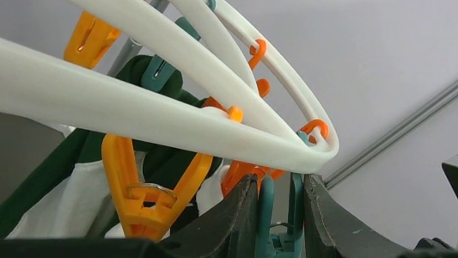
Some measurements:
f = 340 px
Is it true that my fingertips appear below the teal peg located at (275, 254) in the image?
No.
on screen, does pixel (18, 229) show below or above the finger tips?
In the photo, pixel (18, 229) is below the finger tips.
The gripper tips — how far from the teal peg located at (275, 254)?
That's about 3.1 centimetres.
